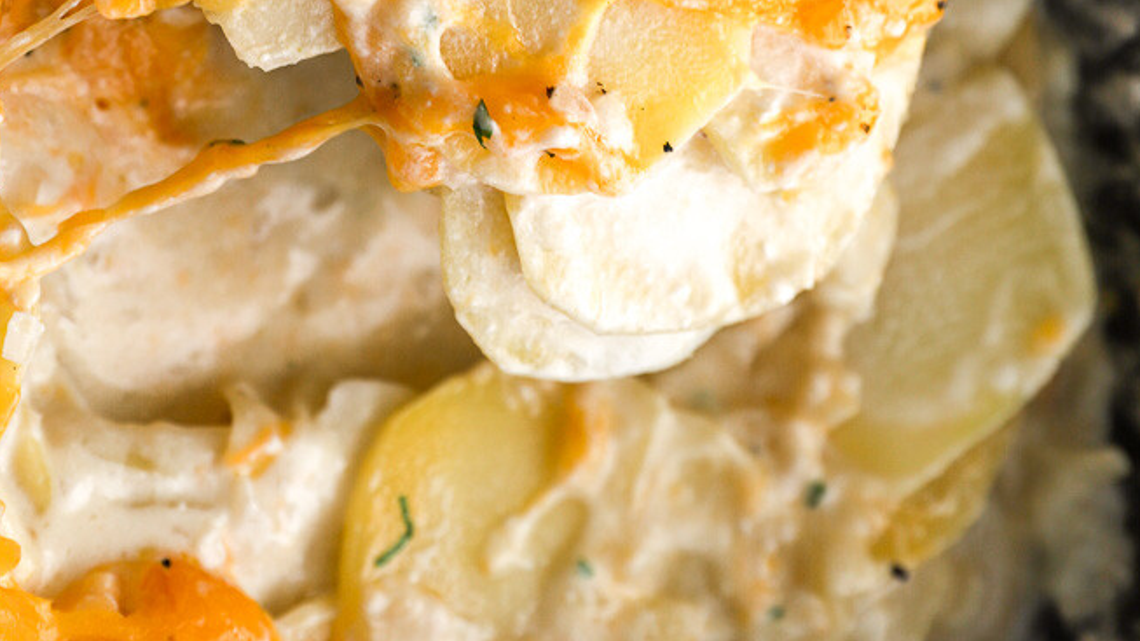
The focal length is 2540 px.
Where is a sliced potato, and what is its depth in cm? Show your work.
Position in the image: (968, 282)
Opposite edges: (917, 482), (1018, 84)
Span in pixels = sqrt((1018 - 917)^2 + (482 - 84)^2) = 411 px
Real span ≈ 6.0 cm
Depth = focal length * real span / span in pixels = 2540 * 6.0 / 411 = 37.1 cm
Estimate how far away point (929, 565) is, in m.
0.372
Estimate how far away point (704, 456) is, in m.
0.364
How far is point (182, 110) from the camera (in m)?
0.339
